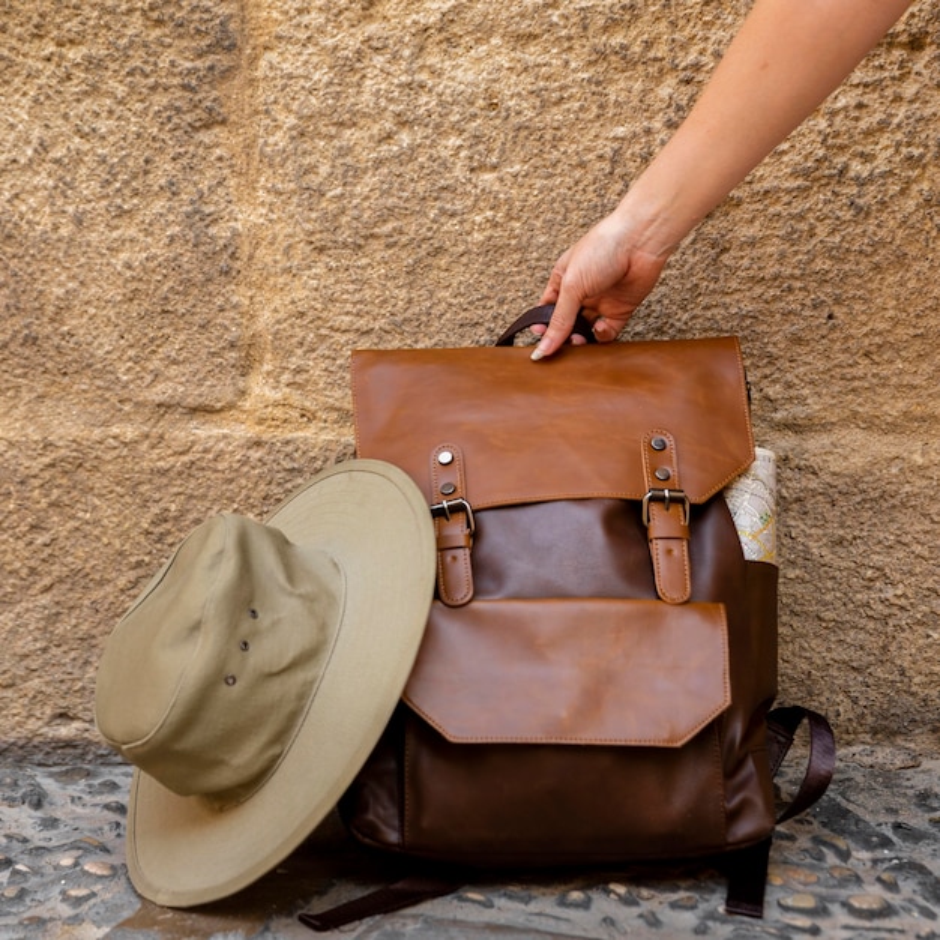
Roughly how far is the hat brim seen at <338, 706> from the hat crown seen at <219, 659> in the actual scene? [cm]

approximately 9.1 cm

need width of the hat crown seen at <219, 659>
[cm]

approximately 19.3 cm

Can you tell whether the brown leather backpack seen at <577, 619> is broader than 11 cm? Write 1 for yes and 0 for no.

1

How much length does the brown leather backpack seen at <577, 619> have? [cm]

approximately 41.1 cm

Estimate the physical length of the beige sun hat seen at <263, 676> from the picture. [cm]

approximately 35.1 cm

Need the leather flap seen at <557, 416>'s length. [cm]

approximately 31.1 cm

